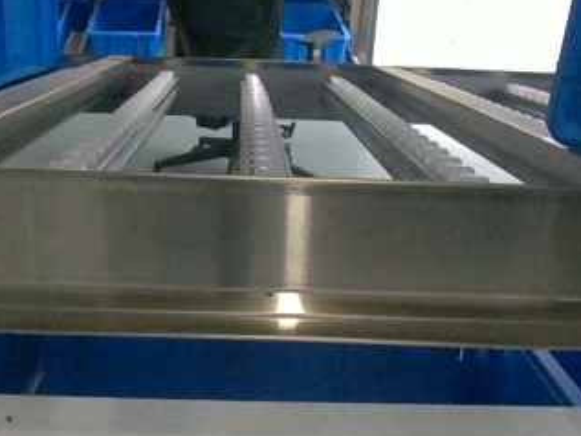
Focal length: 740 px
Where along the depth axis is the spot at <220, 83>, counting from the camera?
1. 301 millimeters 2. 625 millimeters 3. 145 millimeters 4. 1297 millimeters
4
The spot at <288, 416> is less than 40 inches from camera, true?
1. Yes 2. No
1
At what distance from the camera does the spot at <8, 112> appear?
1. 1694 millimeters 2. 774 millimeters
2
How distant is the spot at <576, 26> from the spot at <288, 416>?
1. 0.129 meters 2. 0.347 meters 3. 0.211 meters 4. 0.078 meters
2
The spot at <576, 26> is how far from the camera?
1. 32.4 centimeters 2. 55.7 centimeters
2
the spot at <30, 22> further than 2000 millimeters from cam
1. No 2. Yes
1
